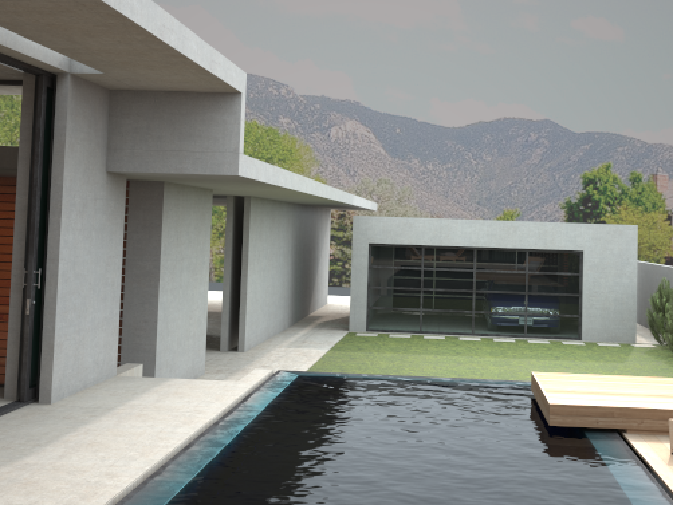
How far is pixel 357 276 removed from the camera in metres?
28.8

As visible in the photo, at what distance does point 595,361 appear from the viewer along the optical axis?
23.8 metres

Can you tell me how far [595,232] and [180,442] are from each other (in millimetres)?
19745

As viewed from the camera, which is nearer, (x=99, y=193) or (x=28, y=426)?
(x=28, y=426)

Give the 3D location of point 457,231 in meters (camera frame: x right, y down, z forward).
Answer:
(2.92, -0.53, 28.55)

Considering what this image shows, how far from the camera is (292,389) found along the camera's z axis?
13.6 m

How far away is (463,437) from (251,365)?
10415 mm

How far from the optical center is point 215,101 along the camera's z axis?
13104 millimetres

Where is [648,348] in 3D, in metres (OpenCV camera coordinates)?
(7.02, 2.15, 26.96)

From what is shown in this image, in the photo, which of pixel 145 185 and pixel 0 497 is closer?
pixel 0 497

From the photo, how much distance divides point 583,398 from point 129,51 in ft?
18.0

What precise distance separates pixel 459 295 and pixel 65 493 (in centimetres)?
2114

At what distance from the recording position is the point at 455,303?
28.7 metres

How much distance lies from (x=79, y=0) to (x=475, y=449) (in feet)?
16.5

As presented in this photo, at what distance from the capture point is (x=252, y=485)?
8.59 metres

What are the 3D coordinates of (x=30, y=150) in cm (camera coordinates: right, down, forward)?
(-306, -102, 1184)

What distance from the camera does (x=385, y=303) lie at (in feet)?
94.8

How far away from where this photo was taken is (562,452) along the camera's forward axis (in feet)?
33.6

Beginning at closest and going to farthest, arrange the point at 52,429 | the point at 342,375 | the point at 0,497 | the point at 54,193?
the point at 0,497, the point at 52,429, the point at 54,193, the point at 342,375

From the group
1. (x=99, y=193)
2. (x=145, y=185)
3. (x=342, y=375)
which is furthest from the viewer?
(x=145, y=185)

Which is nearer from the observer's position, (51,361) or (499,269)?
(51,361)

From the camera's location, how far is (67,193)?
12.0 meters

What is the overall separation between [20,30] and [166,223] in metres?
7.22
